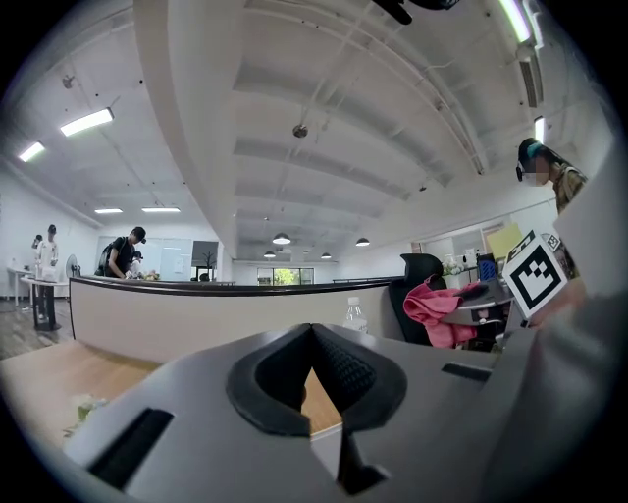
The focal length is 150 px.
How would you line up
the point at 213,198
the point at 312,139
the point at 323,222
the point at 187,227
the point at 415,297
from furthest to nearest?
1. the point at 323,222
2. the point at 187,227
3. the point at 312,139
4. the point at 213,198
5. the point at 415,297

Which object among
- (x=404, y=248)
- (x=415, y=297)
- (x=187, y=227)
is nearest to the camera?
(x=415, y=297)

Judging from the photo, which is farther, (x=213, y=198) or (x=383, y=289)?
(x=213, y=198)

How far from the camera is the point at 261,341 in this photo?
0.075 m

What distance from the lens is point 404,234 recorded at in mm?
4710

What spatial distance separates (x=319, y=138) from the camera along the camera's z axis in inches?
98.54

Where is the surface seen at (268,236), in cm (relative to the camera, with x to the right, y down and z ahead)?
(-178.7, -72.5, 631.1)

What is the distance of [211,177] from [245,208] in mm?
2788

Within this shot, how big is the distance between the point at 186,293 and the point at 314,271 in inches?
244.01

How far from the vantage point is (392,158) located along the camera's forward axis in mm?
2866

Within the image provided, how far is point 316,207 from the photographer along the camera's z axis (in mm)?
4764

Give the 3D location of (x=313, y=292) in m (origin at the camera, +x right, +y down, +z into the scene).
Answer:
(0.015, 0.145, 0.534)

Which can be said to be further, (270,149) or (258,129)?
(270,149)

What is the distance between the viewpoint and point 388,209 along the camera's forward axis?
16.853 ft

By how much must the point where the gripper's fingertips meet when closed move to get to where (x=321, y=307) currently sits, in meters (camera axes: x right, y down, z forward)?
(0.037, 0.153, 0.423)

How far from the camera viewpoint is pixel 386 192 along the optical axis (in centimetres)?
403.0

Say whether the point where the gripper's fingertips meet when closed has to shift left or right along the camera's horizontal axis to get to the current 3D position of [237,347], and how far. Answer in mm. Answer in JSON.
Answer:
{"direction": "left", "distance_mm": 46}

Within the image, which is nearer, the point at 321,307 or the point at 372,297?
the point at 321,307

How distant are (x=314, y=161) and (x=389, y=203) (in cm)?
316.4

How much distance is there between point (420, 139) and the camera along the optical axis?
2219 millimetres

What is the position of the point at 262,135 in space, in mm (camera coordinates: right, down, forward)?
(-909, -2295, 2366)

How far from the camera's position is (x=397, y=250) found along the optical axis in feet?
16.227

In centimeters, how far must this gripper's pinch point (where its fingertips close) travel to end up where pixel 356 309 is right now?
33.1

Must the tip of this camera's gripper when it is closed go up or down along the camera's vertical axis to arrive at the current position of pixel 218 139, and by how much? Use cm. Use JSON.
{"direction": "up", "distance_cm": 163.8}

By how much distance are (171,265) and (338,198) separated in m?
5.630

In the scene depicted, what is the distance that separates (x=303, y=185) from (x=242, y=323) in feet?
13.277

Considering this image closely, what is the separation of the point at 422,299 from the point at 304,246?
21.283 ft
